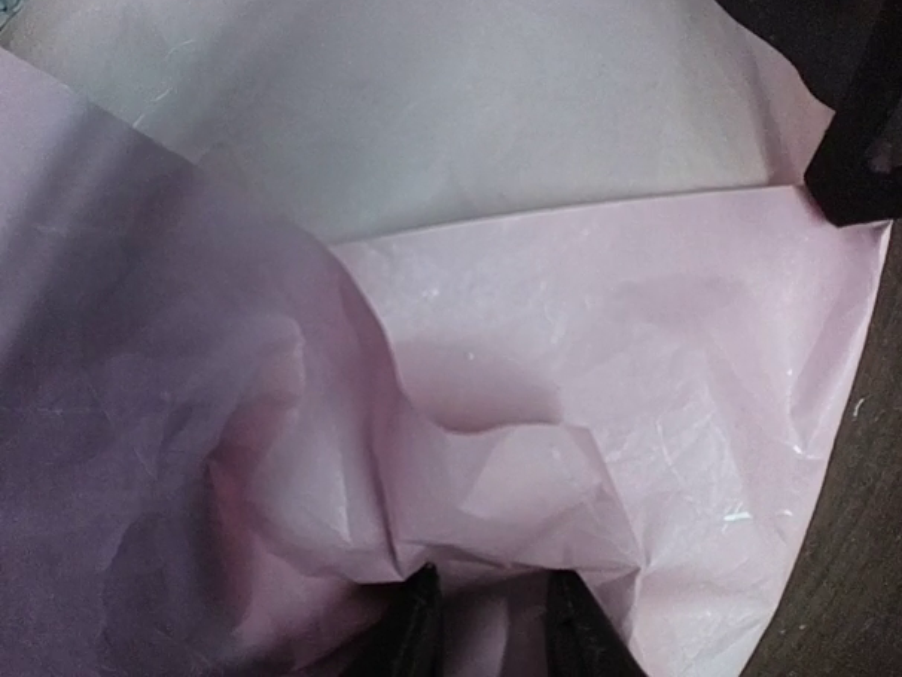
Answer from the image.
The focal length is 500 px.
Along the viewing direction, how far away is the paper at [219, 460], in cm? Just the number.
=> 8.3
In the gripper frame, where vertically is the paper at [219, 460] compared with the gripper's line of pointing, in cm? Just the number. Count up as positive.
=> +3.1
which way to nudge the arm for the paper at [219, 460], left or right
=> left
